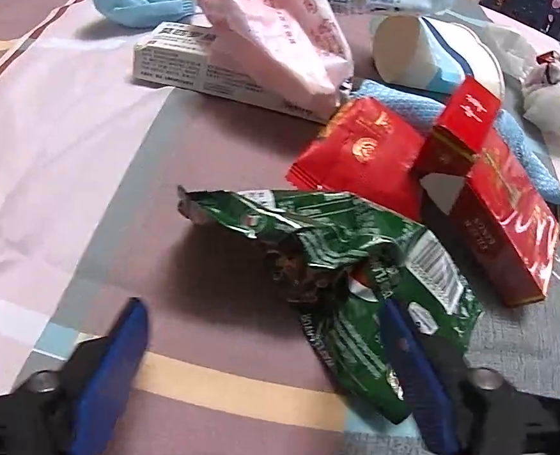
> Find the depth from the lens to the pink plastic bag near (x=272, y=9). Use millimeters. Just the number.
186
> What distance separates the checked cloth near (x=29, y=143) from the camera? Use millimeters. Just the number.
186
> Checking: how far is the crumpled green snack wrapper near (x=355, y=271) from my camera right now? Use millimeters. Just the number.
139
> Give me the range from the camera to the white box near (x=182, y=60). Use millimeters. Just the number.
214
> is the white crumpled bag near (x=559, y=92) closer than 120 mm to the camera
No
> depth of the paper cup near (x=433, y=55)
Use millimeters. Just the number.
226
